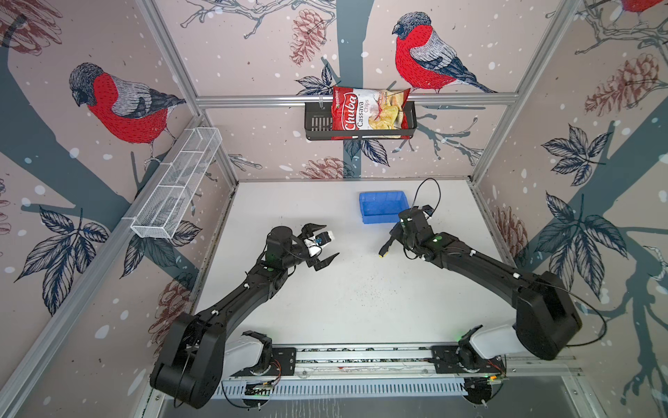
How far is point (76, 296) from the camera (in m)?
0.51
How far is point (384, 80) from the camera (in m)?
0.93
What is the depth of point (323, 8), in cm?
76.1
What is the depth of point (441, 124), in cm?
105.8
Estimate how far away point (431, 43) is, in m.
0.84
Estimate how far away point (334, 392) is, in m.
0.70
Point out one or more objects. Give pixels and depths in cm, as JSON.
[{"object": "blue plastic bin", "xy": [376, 208], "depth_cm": 110.6}, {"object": "aluminium mounting rail", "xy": [315, 362], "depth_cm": 75.8}, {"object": "white wire mesh shelf", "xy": [164, 210], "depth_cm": 72.5}, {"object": "red cassava chips bag", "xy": [354, 108], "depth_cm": 89.2}]
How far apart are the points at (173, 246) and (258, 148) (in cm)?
52.7
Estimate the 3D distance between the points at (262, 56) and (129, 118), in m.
0.44
